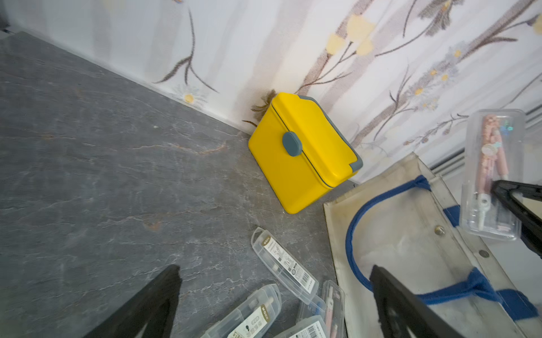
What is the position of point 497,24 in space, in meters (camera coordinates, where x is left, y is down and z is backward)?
(-0.476, -0.288, -0.405)

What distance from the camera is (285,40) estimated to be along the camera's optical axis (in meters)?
0.396

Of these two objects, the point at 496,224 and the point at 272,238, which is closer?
the point at 496,224

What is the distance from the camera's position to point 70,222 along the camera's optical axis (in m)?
0.218

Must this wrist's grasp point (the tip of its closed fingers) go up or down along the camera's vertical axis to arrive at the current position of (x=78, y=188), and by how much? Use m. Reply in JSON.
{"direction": "up", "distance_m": 0.025}

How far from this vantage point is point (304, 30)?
1.267ft

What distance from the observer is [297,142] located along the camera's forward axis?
0.346 metres

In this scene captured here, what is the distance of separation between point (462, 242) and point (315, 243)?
241 millimetres

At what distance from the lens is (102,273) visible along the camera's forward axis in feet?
0.691

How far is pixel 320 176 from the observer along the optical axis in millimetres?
337

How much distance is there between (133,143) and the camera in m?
0.309

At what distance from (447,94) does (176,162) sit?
2.278 ft

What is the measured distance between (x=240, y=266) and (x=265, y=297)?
0.186 feet

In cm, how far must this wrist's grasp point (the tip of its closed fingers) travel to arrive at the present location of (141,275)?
22.1

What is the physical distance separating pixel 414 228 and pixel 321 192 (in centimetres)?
14.9

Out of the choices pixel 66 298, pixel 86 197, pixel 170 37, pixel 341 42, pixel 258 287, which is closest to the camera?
pixel 66 298

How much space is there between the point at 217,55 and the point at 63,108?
0.872ft

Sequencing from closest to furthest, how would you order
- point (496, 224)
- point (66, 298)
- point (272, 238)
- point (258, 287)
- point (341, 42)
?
point (66, 298)
point (496, 224)
point (258, 287)
point (272, 238)
point (341, 42)

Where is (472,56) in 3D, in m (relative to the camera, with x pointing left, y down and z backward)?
(-0.469, -0.248, -0.450)

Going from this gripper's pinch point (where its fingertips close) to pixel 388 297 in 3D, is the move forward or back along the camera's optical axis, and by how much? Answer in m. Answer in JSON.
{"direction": "back", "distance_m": 0.018}

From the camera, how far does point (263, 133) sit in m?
0.414

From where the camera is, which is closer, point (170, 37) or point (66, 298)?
point (66, 298)

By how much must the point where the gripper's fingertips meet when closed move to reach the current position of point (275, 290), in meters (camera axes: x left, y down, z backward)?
(0.001, 0.135, -0.208)

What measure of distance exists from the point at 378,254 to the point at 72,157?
48.3 centimetres

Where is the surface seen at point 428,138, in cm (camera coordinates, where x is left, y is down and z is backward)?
(-50.7, -8.9, -63.1)

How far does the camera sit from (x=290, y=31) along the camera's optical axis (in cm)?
38.5

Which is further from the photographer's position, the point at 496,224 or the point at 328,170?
the point at 328,170
